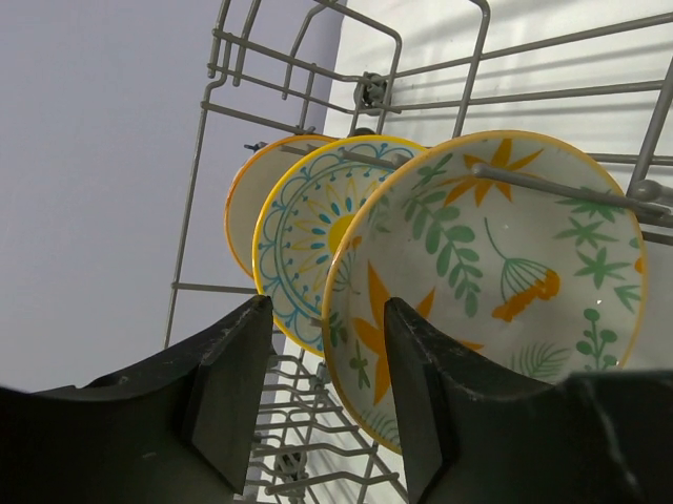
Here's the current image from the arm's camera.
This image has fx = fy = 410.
> Depth estimate for the spot at (367,470), please.
A: 29.2 cm B: 57.3 cm
A: 29.2 cm
> What's the camera depth reading for the spot at (335,350)?
A: 7.9 cm B: 14.0 cm
B: 14.0 cm
> From this vantage point, how far off is the leaf-and-flower bowl located at (515,263)?
A: 17.7 cm B: 8.6 cm
A: 17.7 cm
> Which object has the greater depth, the blue-patterned bowl located at (310,231) or the orange-rimmed pale bowl located at (250,194)?
A: the blue-patterned bowl B: the orange-rimmed pale bowl
B: the orange-rimmed pale bowl
> How far off is the spot at (589,237) from whoever took this picture?
A: 62.3 cm B: 125.5 cm C: 15.4 cm D: 31.0 cm
C: 15.4 cm
> Depth of the spot at (651,244) from the viewer?
A: 4.7 cm B: 2.5 cm C: 8.9 cm D: 16.7 cm
D: 16.7 cm
